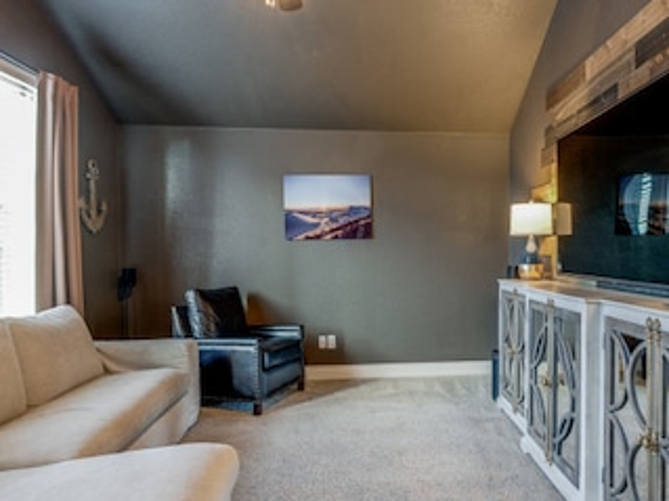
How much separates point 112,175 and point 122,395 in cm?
280

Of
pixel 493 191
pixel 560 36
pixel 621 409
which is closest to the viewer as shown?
pixel 621 409

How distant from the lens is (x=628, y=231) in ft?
6.82

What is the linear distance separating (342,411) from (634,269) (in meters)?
2.44

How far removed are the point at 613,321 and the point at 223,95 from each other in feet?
12.6

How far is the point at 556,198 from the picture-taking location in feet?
10.1

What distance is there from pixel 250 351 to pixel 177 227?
1.79m

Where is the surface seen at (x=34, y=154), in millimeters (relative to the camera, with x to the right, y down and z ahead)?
(-1921, -627, 3814)

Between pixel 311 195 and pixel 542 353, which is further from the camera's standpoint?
pixel 311 195

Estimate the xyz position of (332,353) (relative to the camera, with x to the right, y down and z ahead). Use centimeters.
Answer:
(5, 101, 496)

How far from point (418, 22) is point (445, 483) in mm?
3176

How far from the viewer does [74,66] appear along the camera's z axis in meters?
4.37

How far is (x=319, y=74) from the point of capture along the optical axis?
437 cm

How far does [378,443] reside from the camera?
10.2 feet

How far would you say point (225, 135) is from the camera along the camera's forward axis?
5.12m

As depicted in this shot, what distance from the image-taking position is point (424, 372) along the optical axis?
4.86 meters

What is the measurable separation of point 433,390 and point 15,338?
2.93 meters

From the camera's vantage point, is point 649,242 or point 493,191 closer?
point 649,242

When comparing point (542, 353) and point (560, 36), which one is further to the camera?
point (560, 36)

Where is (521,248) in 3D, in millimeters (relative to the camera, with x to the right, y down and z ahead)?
(1768, -12, 4471)

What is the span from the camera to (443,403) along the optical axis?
3.88m

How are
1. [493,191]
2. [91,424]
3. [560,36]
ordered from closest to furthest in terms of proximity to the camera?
1. [91,424]
2. [560,36]
3. [493,191]

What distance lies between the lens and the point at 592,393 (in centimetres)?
196
